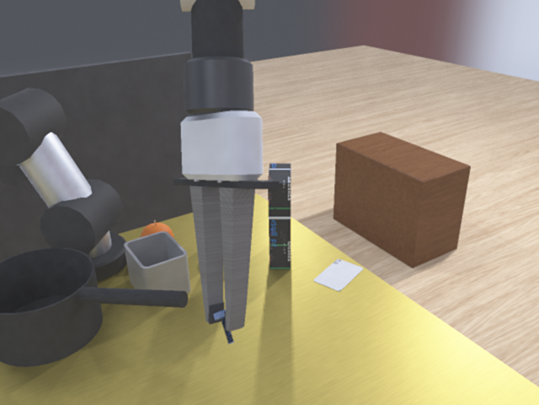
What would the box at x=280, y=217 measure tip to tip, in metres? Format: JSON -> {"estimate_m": 0.190}
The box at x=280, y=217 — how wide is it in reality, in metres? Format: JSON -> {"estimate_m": 0.038}
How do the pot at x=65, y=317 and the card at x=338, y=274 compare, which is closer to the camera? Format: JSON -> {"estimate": "pot"}
